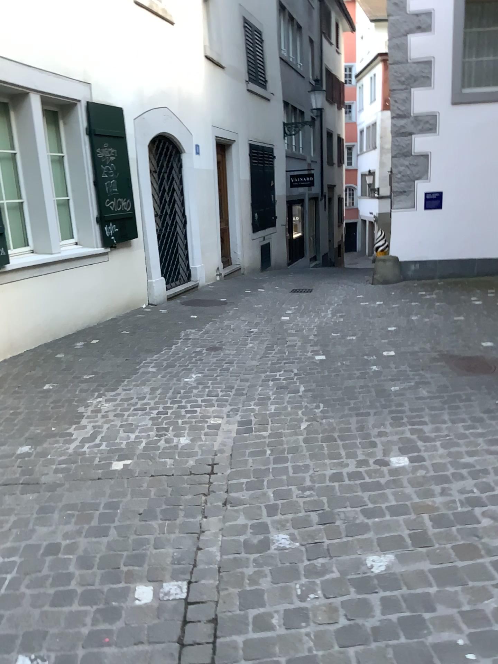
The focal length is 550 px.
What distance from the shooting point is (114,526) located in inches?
96.6

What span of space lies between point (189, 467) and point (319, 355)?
2.13 m

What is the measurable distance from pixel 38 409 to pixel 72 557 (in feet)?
6.14

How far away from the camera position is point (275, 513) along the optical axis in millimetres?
2479

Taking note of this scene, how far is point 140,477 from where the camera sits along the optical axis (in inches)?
114

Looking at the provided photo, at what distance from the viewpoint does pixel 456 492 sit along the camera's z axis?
8.02ft

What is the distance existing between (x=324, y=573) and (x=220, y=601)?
0.39 metres

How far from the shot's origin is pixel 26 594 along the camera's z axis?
6.65 ft

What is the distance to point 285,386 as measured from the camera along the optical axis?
4148 millimetres

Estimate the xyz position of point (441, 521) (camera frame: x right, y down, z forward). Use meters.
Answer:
(0.79, 0.80, 2.26)

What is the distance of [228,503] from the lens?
261cm

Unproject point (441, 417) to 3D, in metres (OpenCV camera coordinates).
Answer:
(1.14, 0.55, 3.27)

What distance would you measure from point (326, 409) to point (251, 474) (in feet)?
3.02

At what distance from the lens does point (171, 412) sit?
379 centimetres

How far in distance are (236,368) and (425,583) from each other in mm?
2918

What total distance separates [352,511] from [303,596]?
1.88 ft

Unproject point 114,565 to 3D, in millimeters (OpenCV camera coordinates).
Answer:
(-529, 952, 2191)

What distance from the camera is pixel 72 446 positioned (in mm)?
3295
